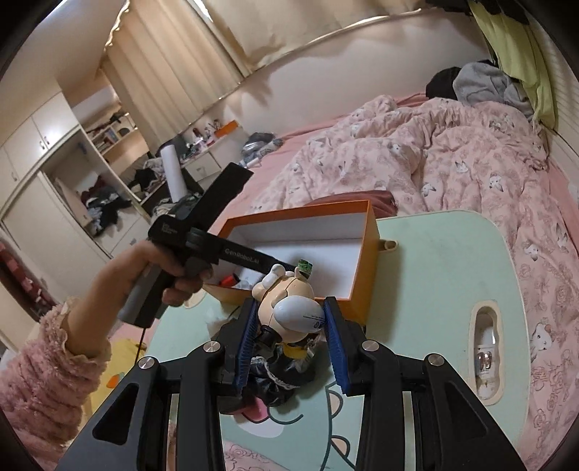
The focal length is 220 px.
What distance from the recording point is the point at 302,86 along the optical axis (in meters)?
1.140

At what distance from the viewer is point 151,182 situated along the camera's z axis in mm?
1817

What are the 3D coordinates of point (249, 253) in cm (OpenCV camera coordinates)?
(-3.6, 0.6, 20.2)

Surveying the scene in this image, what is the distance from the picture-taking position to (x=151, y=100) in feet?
4.812

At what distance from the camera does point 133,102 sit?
57.27 inches

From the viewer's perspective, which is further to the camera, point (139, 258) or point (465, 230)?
point (465, 230)

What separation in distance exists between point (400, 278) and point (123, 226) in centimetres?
215.5

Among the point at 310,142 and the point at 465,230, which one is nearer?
the point at 465,230

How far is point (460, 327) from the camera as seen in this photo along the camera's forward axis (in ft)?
0.527

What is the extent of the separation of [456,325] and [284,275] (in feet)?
0.596

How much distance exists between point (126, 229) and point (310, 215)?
2027 mm

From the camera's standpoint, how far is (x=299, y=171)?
3.026 feet

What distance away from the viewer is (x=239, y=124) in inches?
60.99

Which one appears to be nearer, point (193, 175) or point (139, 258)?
point (139, 258)

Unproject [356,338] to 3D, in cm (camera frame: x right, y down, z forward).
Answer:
(2.8, 3.8, 8.4)

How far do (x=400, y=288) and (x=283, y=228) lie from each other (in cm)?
19.0

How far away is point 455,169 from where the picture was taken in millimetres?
502

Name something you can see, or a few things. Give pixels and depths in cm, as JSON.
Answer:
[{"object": "pale green lap table", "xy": [434, 271], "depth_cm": 21.4}, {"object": "box", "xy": [369, 253], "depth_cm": 22.9}, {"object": "pink quilt", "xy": [434, 162], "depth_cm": 56.6}]
